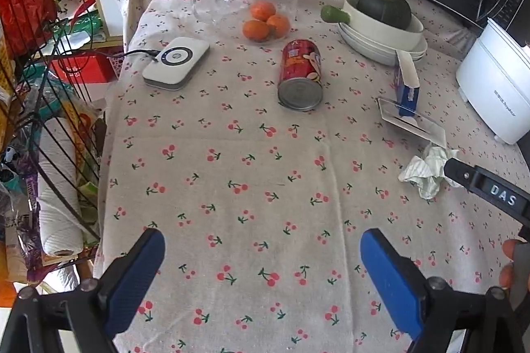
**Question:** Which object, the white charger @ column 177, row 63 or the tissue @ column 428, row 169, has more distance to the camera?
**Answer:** white charger

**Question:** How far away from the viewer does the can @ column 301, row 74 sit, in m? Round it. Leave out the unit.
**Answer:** 0.25

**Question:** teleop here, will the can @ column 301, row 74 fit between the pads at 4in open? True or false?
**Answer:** true

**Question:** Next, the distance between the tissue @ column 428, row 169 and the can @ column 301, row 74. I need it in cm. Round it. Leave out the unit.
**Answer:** 17

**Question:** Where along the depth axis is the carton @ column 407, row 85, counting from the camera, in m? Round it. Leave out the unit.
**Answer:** 0.27

